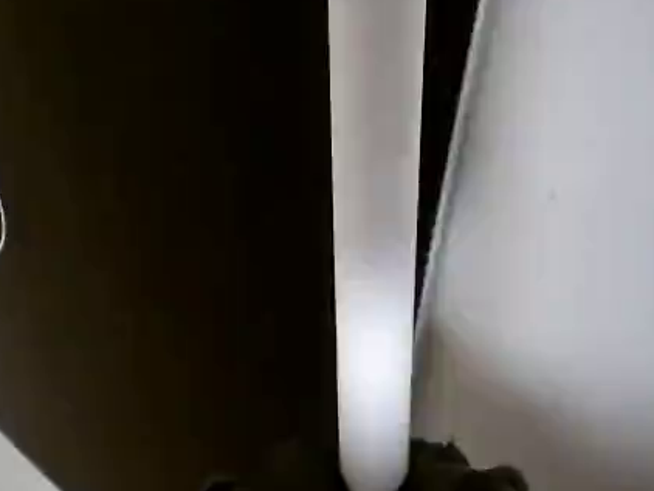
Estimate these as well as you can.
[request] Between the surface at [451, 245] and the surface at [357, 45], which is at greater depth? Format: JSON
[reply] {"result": "surface at [451, 245]"}
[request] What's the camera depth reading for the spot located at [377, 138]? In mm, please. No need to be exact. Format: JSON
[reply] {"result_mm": 66}
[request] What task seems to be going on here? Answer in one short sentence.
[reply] The task isn't clear, but the camera is very close to a long, pale object, which may be being held or approached.
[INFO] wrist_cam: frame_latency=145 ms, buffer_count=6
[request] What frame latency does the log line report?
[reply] 145 ms
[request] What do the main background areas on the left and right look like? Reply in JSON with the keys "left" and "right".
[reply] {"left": "very dark brown or black surface", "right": "pale grey or white surface"}
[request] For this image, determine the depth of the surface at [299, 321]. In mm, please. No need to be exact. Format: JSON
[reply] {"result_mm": 112}
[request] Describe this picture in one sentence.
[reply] A long, pale, round-ended object with a bright glow near its lower end runs down the middle of the picture, between a very dark area and a pale grey one.
